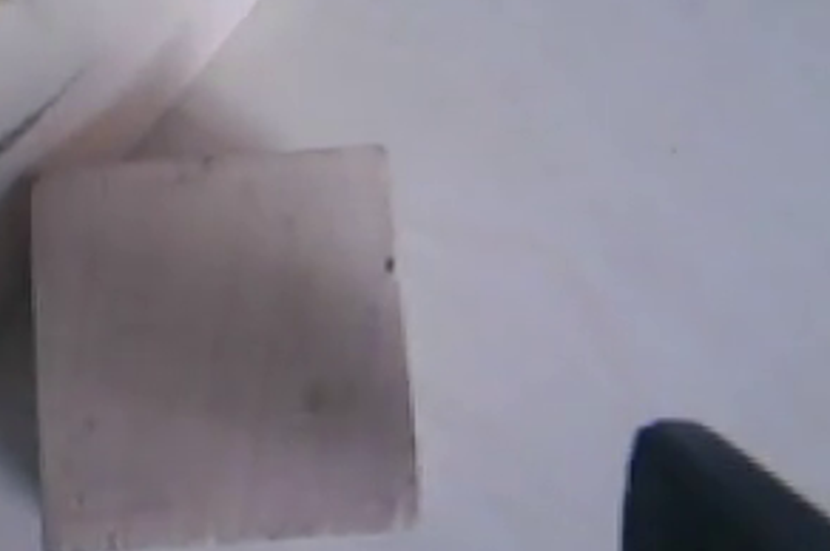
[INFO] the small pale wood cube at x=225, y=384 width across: 3.7 centimetres.
